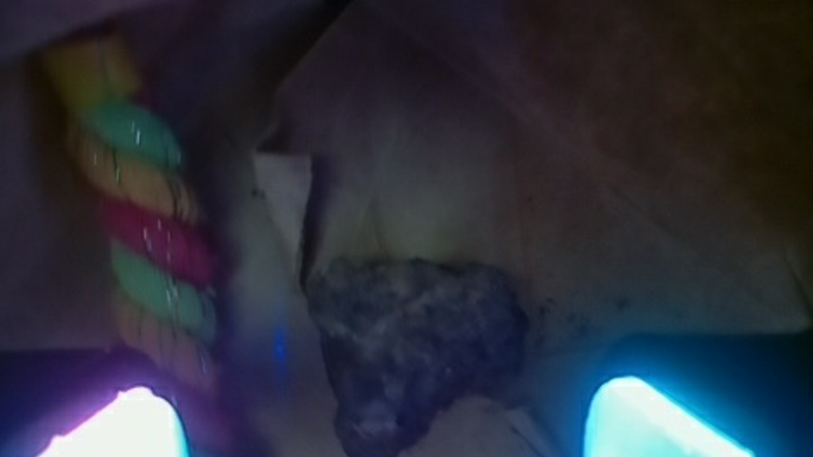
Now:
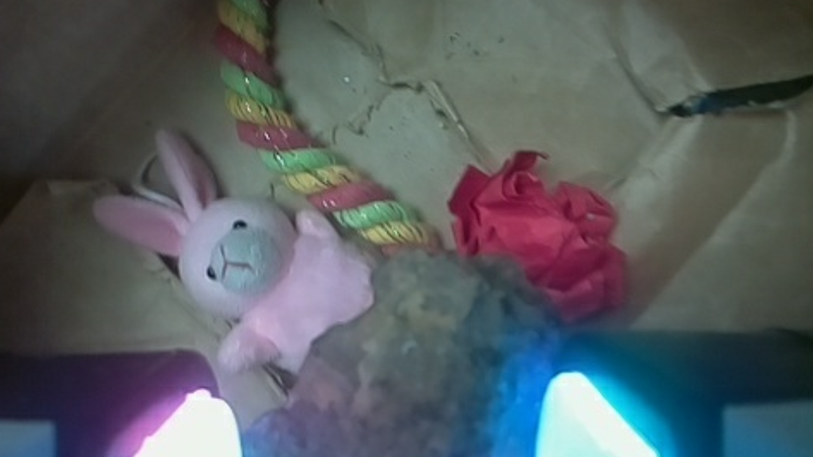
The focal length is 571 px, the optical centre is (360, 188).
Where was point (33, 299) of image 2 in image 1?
out of view
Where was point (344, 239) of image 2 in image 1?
out of view
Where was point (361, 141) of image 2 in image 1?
out of view
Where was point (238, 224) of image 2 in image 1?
out of view
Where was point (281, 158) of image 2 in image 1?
out of view
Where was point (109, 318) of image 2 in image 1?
out of view
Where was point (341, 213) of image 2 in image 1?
out of view
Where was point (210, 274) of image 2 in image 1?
out of view
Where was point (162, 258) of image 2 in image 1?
out of view
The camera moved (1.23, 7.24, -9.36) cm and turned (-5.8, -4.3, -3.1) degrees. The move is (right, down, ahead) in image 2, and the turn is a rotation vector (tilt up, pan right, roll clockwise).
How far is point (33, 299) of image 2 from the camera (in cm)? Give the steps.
Match in image 1: out of view, so can't triangulate
Estimated depth: about 20.5 cm
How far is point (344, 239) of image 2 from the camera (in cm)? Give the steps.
Match in image 1: out of view, so can't triangulate
Estimated depth: about 19.0 cm
